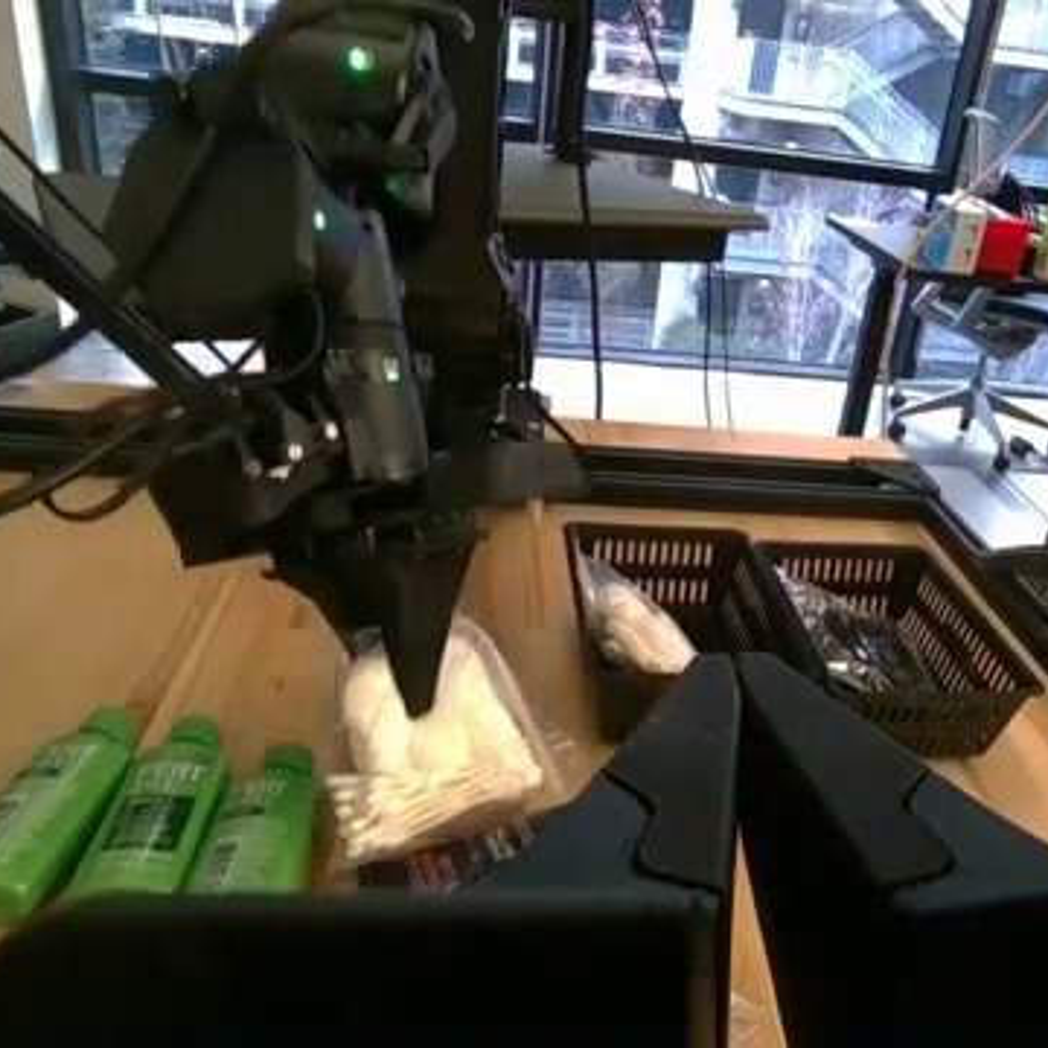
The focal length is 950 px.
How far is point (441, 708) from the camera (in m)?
0.395
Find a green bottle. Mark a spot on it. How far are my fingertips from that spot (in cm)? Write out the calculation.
Where the fingertips would meet: pixel (749, 684), depth ≈ 10.9 cm
Green bottle: pixel (13, 854), depth ≈ 33.6 cm
Forward = object depth - fingertip depth = 33.6 - 10.9 = 22.7 cm
Right of the fingertips ≈ -24.2 cm
Down from the fingertips ≈ 10.0 cm
Distance = √(forward² + right² + down²) = √(22.7² + (-24.2)² + 10.0²) = 34.7 cm
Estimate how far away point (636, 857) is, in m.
0.061
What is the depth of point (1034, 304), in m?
3.363
